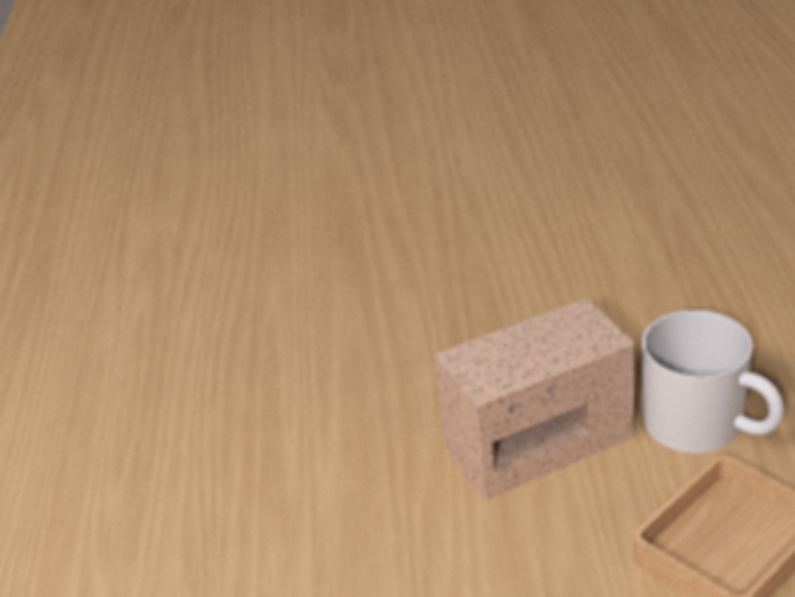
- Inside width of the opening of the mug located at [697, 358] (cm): 7.5
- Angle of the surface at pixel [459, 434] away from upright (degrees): 0
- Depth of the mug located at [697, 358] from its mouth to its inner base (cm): 7.2
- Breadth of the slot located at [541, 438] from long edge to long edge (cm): 3.0
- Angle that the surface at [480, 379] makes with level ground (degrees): 0
